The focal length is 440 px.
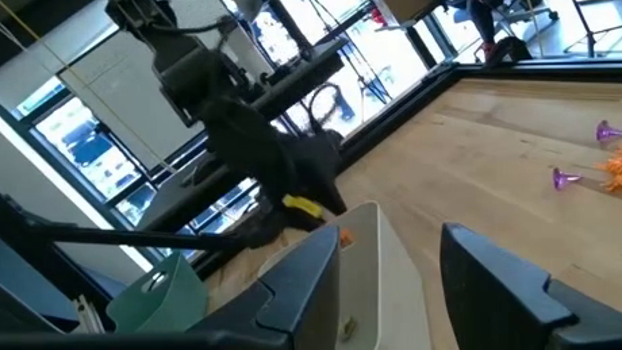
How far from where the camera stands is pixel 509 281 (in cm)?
7.1

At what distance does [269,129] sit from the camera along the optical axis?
442mm

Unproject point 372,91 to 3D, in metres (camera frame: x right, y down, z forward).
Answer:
(0.495, -0.665, 3.437)

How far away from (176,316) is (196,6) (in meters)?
3.179

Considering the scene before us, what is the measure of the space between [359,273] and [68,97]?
378.0cm

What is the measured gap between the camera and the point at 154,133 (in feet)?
11.610

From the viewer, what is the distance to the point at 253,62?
150.6 centimetres

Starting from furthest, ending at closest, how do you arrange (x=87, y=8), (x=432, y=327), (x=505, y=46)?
(x=87, y=8) → (x=505, y=46) → (x=432, y=327)

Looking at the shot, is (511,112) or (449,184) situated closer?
(449,184)

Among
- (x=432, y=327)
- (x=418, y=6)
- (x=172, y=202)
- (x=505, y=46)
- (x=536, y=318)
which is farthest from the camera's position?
(x=418, y=6)

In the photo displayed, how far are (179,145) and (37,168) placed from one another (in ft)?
3.365

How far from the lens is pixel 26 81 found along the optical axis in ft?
11.841

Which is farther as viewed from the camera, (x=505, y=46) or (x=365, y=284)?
(x=505, y=46)

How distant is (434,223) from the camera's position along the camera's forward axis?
1.470ft

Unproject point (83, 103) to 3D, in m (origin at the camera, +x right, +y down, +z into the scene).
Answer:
(-1.700, -0.541, 3.452)

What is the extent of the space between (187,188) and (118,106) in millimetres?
2477

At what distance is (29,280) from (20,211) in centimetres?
260.5

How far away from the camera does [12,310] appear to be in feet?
5.893

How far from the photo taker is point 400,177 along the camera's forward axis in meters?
0.596

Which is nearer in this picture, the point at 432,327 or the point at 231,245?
the point at 432,327

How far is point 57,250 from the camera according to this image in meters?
0.724

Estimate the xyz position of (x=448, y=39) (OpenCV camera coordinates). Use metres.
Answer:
(1.033, -1.015, 3.184)

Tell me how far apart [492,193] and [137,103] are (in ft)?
11.290
